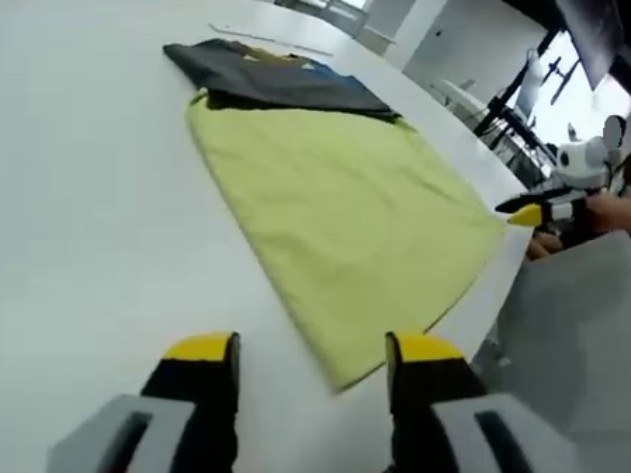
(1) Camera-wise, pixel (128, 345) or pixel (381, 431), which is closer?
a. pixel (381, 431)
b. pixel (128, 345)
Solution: b. pixel (128, 345)
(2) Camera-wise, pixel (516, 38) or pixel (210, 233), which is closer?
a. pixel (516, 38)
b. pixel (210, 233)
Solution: b. pixel (210, 233)
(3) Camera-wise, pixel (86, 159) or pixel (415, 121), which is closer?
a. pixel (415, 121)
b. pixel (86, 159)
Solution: b. pixel (86, 159)
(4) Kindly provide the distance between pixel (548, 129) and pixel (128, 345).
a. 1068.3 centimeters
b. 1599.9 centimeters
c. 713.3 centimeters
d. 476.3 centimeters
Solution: d. 476.3 centimeters
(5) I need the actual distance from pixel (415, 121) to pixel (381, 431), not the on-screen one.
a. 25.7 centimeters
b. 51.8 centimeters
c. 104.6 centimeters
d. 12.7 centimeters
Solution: b. 51.8 centimeters
